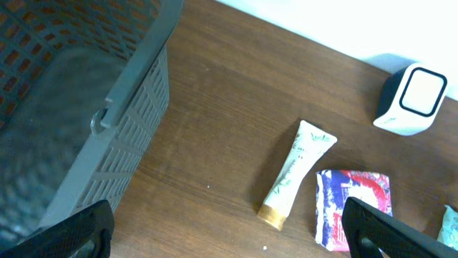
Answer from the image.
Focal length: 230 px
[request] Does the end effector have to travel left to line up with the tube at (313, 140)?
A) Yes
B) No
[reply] B
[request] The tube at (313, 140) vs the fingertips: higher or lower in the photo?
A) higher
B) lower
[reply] A
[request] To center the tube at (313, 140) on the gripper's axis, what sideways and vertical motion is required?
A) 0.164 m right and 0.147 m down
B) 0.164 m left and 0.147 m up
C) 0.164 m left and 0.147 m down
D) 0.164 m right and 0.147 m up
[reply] A
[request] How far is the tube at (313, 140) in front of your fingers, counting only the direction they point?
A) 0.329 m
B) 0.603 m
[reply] A
